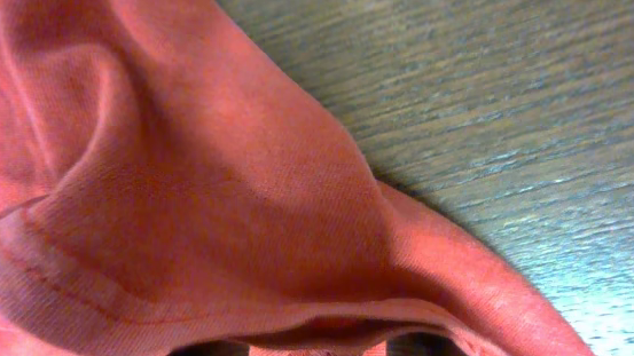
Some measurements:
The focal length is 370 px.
Query: Out of the point at (244, 18) and the point at (109, 213), which is closer in?
Result: It's the point at (109, 213).
Query: How far away from the viewer does the point at (266, 99) sit? No need to be exact.
Result: 9 cm, roughly.
Query: Is the camera more than 20 cm away from the point at (416, 143)? True or false?
Result: False.
Query: what's the real distance the point at (244, 18) to the point at (266, 99)
No need to be exact.
Result: Estimated: 4 cm.
Query: Going by depth from the camera, is the point at (323, 216) the nearer one relative to the point at (39, 165)? True or false?
Result: True.
Query: I want to know how far the point at (323, 216) is from the point at (416, 143). No need to be exact.
Result: Roughly 4 cm in a straight line.
